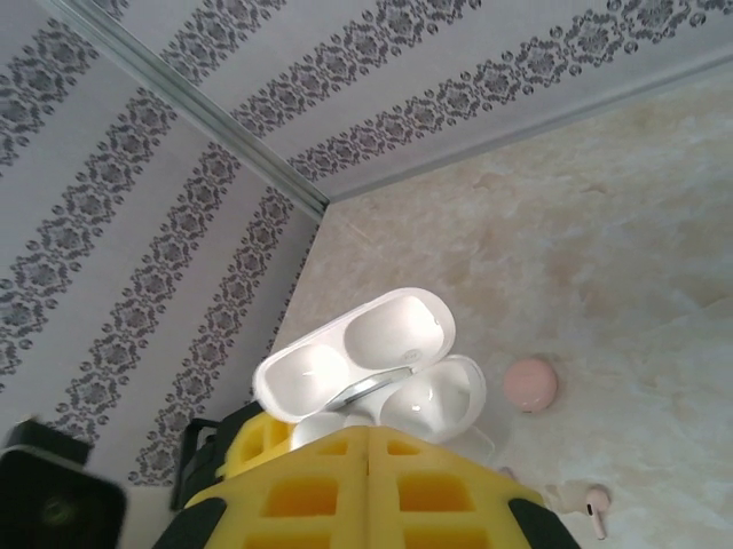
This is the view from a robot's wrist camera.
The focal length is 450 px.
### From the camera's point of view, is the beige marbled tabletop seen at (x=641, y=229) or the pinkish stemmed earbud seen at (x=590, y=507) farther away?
the beige marbled tabletop

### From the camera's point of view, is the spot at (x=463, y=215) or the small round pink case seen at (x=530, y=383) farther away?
the spot at (x=463, y=215)

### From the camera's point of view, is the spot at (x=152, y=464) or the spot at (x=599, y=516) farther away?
the spot at (x=152, y=464)

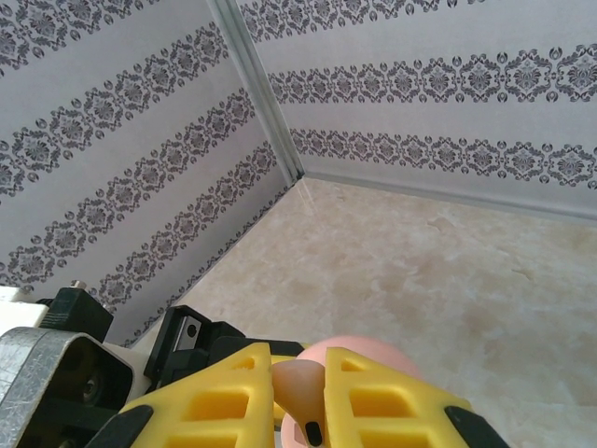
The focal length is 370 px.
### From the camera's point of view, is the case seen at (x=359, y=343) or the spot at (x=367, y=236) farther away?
the spot at (x=367, y=236)

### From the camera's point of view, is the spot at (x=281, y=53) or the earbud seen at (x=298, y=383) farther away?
the spot at (x=281, y=53)

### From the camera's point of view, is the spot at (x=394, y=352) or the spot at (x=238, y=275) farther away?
the spot at (x=238, y=275)

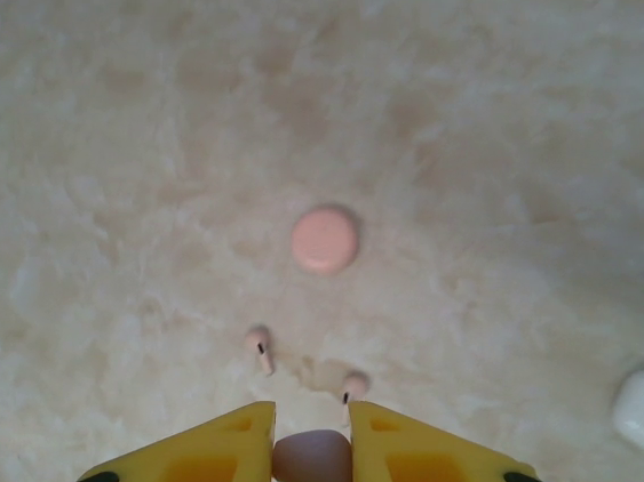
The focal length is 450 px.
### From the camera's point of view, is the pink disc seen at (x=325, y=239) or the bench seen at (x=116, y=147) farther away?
the bench

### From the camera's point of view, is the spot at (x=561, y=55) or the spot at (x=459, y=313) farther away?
the spot at (x=561, y=55)

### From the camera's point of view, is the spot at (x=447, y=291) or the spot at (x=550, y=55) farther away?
the spot at (x=550, y=55)

